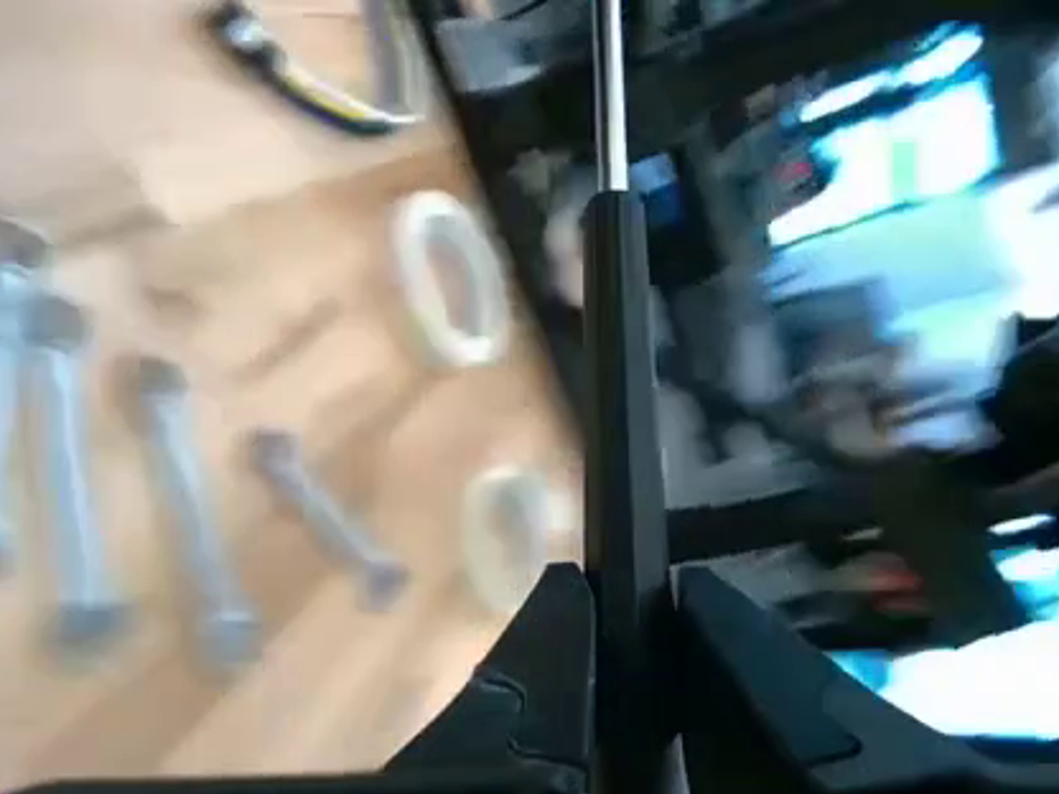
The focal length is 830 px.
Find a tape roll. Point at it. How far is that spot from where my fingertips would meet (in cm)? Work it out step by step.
Where the fingertips would meet: at (630, 610), depth ≈ 11.0 cm
Tape roll: at (436, 220), depth ≈ 52.6 cm
Ahead = object depth - fingertip depth = 52.6 - 11.0 = 41.6 cm
Right of the fingertips ≈ -8.5 cm
Down from the fingertips ≈ -17.6 cm
Distance = √(ahead² + right² + down²) = √(41.6² + (-8.5)² + (-17.6)²) = 46.0 cm
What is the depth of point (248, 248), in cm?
38.2
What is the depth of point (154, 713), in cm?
28.8
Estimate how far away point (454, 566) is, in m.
0.486
